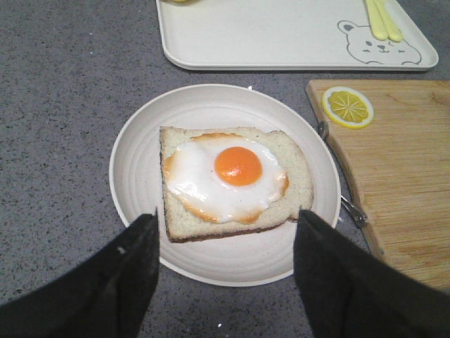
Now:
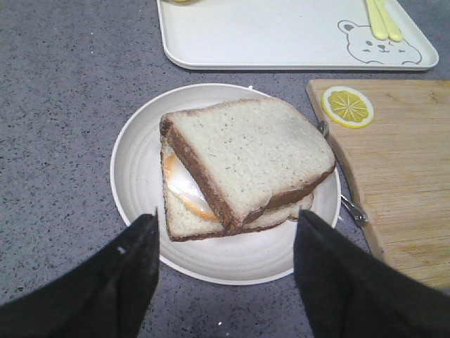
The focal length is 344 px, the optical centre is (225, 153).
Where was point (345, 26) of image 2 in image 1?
[345, 26]
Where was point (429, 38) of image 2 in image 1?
[429, 38]
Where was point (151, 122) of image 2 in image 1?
[150, 123]
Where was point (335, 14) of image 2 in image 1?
[334, 14]
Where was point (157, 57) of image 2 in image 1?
[157, 57]
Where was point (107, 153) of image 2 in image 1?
[106, 154]
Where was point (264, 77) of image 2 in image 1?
[263, 78]
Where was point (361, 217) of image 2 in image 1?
[361, 218]
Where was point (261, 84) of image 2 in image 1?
[260, 84]
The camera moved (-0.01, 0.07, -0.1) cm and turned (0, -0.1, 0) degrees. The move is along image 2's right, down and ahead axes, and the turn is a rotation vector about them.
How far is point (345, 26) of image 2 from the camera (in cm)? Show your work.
Same point in image 1: (345, 26)
Lens distortion: small
Without the rotation = (345, 26) rotated by (0, 0.1, 0) degrees = (346, 26)
Parallax in x = 346 - 345 = 1 px, too small to triangulate
Estimated depth: about 50.3 cm
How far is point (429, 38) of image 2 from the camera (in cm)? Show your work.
Same point in image 1: (429, 38)
Lens distortion: small
Without the rotation = (429, 38) rotated by (0, 0.1, 0) degrees = (430, 38)
Parallax in x = 430 - 429 = 1 px, too small to triangulate
Estimated depth: about 52.9 cm
